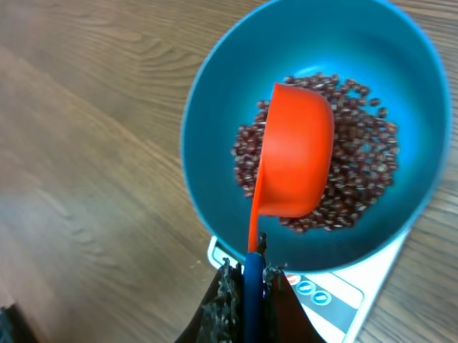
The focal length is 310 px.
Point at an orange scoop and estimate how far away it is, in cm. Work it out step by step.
Location: (298, 136)
Edges: (259, 167), (327, 178)
Apparent size = √((327 - 259)² + (178 - 167)²) = 69 px
Real size ≈ 3.4 cm
Depth = focal length · real size / apparent size = 310 · 3.4 / 69 = 15.3 cm
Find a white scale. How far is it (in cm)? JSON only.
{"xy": [336, 294], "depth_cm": 23.9}
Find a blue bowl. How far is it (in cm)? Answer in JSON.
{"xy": [353, 38], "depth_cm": 20.0}
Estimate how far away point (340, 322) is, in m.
0.238
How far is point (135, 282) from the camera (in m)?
0.379
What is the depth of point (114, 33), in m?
0.448
